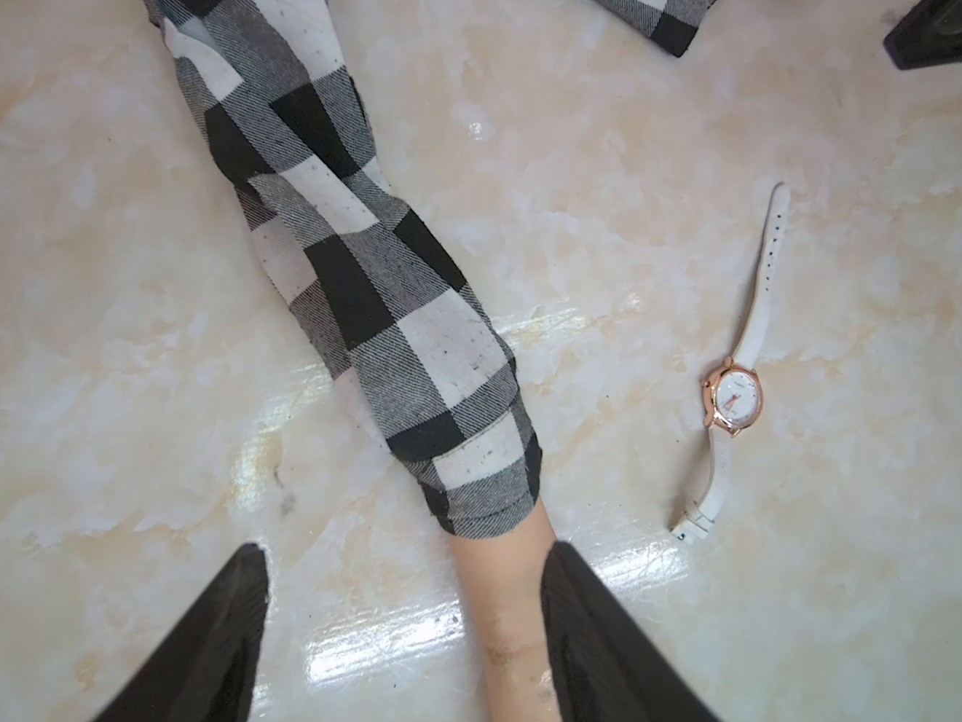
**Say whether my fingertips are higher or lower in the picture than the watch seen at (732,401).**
lower

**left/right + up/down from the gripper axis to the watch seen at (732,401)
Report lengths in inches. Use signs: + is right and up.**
+6.7, -3.1

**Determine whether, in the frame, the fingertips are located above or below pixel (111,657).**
above

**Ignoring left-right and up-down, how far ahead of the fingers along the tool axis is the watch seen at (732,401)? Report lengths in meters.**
0.144

